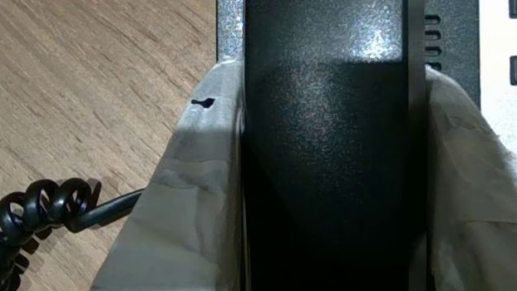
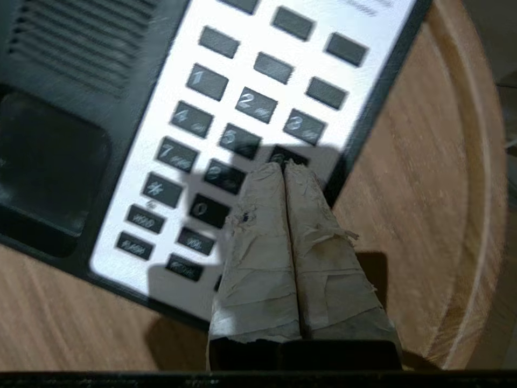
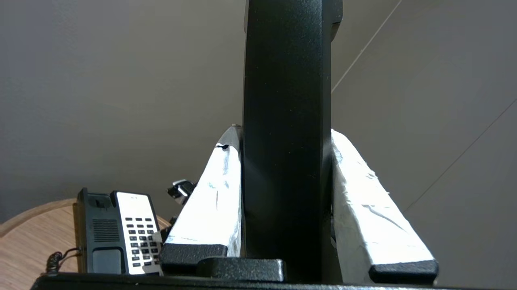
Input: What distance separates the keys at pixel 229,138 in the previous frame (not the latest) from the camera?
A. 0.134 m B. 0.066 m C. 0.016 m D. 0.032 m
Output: A.
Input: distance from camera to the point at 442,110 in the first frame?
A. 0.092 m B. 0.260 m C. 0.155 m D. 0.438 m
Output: A.
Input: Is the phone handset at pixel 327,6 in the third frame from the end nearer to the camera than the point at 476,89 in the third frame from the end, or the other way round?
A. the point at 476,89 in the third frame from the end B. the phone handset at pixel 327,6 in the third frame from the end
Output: B.
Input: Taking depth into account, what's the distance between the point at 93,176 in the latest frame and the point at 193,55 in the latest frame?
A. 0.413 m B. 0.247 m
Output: A.
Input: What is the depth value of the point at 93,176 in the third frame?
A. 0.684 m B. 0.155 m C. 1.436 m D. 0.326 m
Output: A.
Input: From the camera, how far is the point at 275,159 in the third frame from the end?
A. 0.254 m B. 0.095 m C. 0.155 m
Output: B.
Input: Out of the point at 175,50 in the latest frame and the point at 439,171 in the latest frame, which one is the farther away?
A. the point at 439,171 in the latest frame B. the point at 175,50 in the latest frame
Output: A.
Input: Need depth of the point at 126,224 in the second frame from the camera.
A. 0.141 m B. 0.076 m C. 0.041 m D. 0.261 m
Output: A.
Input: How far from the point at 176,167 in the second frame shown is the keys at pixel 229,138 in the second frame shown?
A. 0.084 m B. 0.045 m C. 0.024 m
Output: C.
